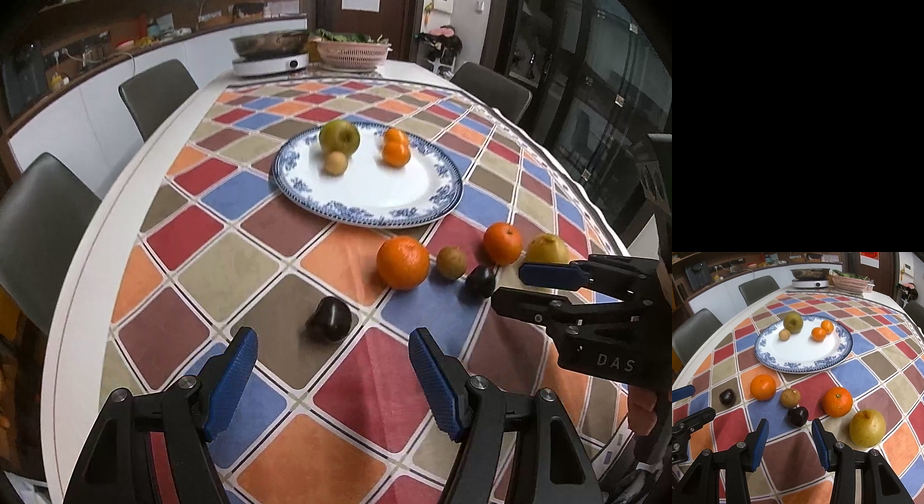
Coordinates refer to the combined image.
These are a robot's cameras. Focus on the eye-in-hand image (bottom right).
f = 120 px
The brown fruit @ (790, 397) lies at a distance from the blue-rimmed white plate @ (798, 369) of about 5.9 centimeters.
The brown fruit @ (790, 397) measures 2.7 centimeters across.
